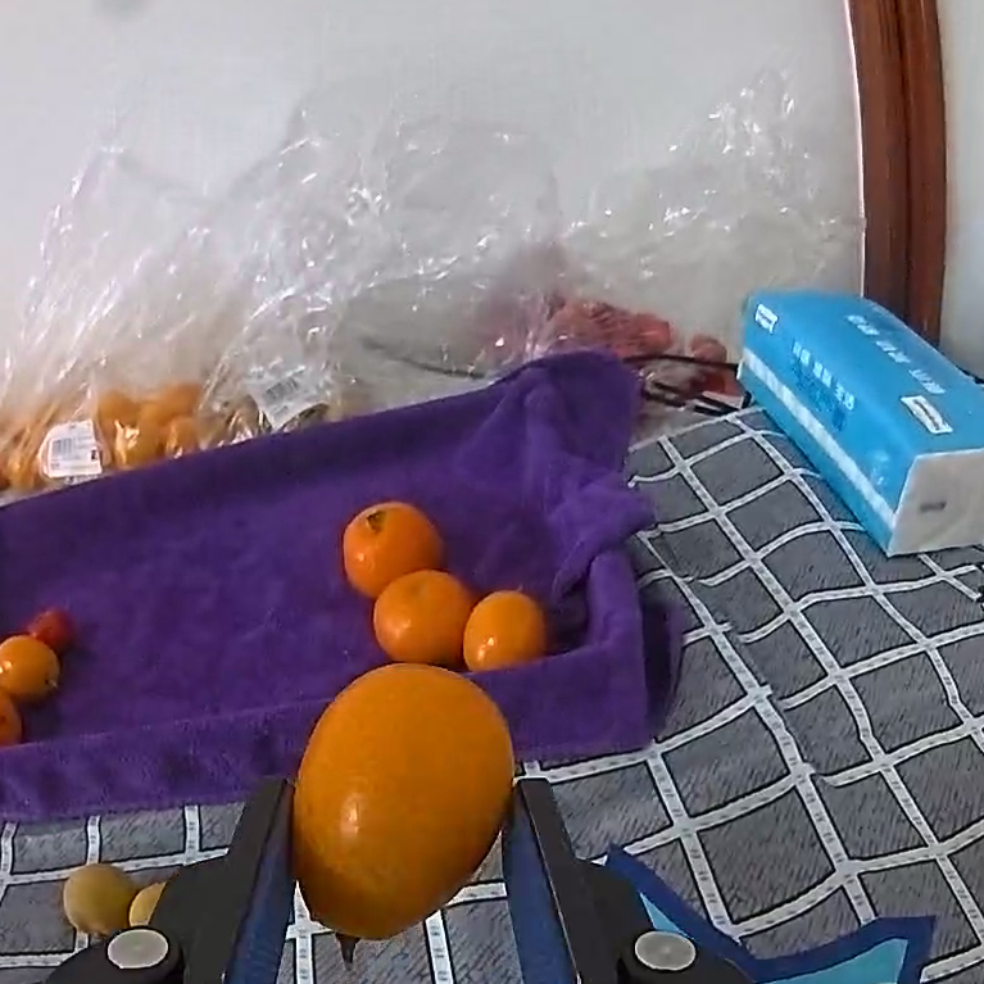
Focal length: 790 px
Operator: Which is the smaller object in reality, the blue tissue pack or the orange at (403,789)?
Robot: orange
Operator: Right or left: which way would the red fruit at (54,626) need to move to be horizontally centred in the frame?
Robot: right
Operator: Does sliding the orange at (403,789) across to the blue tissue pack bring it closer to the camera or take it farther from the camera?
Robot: farther
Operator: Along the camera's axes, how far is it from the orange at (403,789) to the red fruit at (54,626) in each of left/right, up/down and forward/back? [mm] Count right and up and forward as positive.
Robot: [-168, +12, +255]
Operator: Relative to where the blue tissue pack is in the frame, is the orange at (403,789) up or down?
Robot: down
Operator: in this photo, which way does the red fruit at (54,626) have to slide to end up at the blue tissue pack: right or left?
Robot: right
